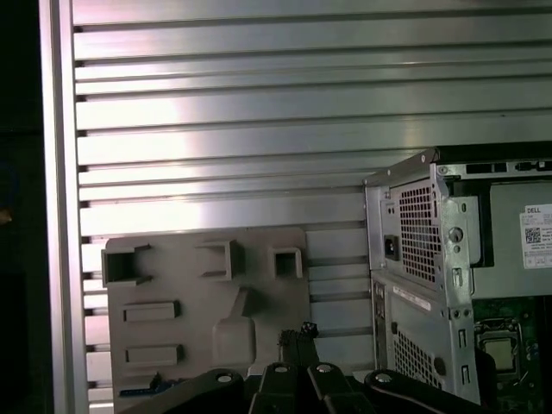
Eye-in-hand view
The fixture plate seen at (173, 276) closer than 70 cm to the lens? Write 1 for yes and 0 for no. 1
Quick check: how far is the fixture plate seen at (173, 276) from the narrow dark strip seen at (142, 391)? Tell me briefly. The distance is about 11.7 cm.
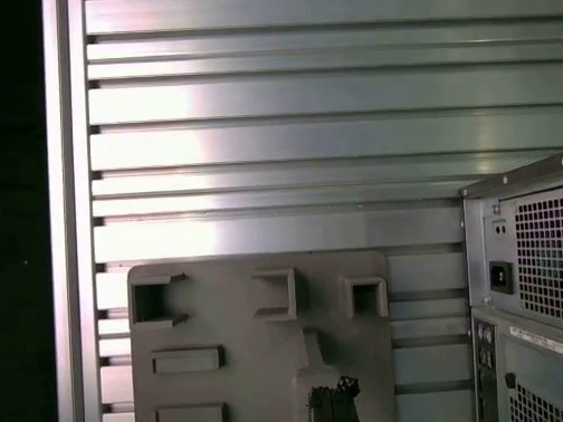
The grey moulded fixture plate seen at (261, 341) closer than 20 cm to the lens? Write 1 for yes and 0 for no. 0
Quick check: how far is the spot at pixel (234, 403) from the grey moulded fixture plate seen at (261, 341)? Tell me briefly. The distance is about 5.7 cm.
